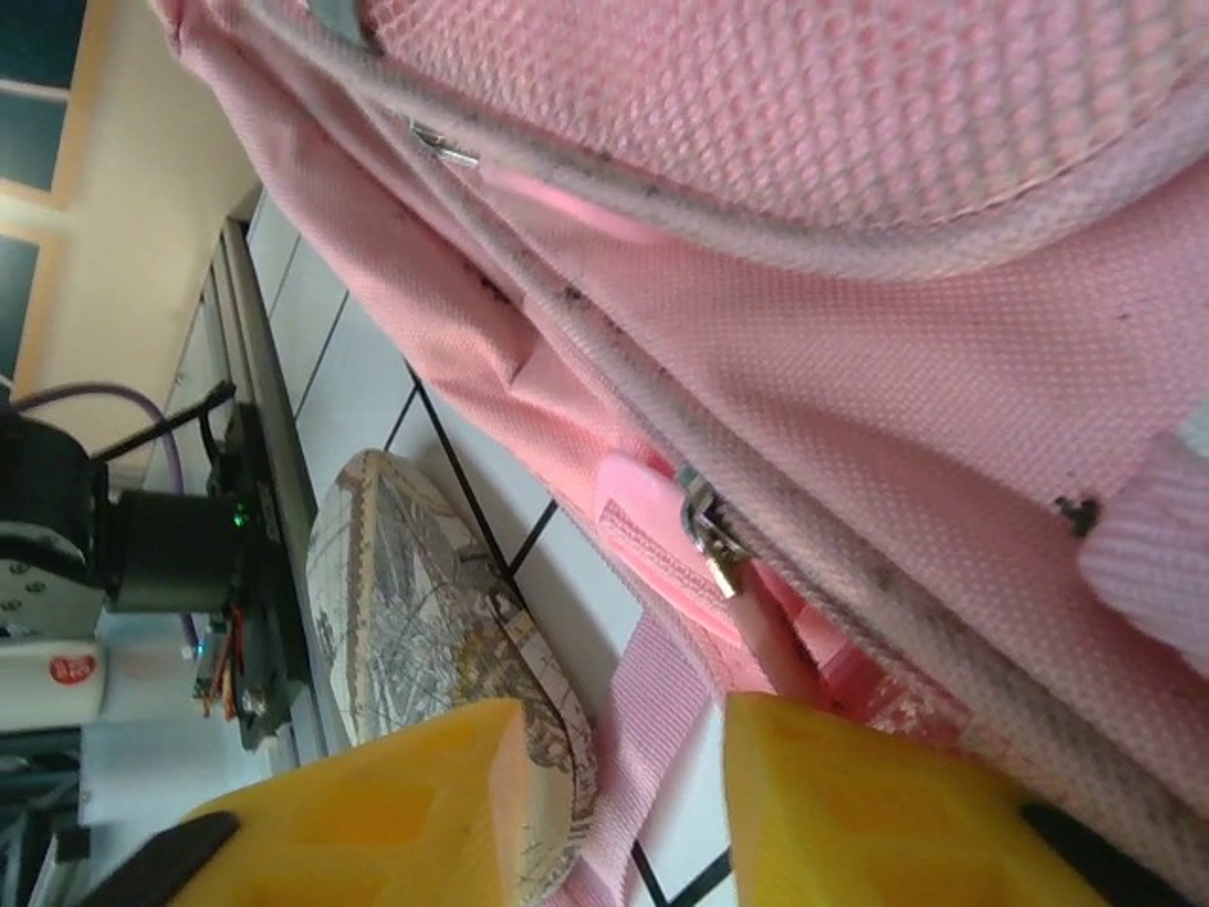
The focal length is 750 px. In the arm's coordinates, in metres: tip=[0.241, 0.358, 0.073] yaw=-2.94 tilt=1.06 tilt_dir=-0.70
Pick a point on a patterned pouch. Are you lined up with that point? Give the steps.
Patterned pouch: at (425, 633)
Going straight down, the gripper lands at: (873, 716)
Gap right in the image ≈ -0.105 m
Gap up in the image ≈ 0.019 m
Image right, in the arm's axes = (cos(yaw), sin(yaw)) = (cos(-2.94), sin(-2.94)) = (-0.980, -0.200)
Image up, in the arm's axes = (-sin(yaw), cos(yaw)) = (0.200, -0.980)
Move = gap right × image right + gap up × image up = -0.105 × (-0.980, -0.200) + 0.019 × (0.200, -0.980) = (0.107, 0.002) m
Goal = tip + move = (0.241, 0.358) + (0.107, 0.002) = (0.348, 0.360) m
Length of the move = √(0.107² + 0.002²) = 0.107 m
Lined up (within 0.02 m)? 0.107 ≥ 0.02, so no
